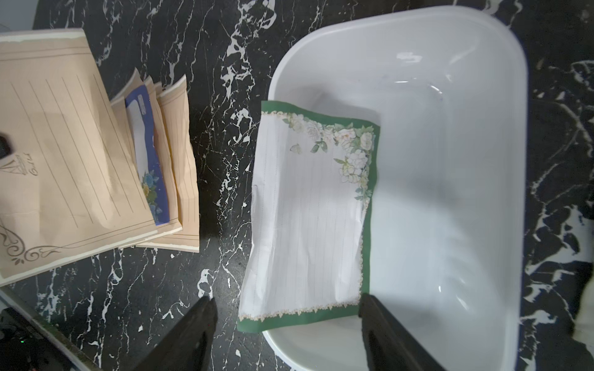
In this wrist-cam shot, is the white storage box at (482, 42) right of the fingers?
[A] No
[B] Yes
B
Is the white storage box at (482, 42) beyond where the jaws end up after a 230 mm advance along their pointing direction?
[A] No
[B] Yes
A
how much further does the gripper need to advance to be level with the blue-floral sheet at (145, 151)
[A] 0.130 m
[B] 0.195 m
B
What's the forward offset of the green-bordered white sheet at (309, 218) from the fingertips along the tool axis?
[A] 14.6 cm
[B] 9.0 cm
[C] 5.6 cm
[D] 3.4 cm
B
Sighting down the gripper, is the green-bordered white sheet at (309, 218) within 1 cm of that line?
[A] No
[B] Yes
A
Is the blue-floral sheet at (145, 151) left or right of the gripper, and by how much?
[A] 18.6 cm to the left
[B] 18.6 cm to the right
A
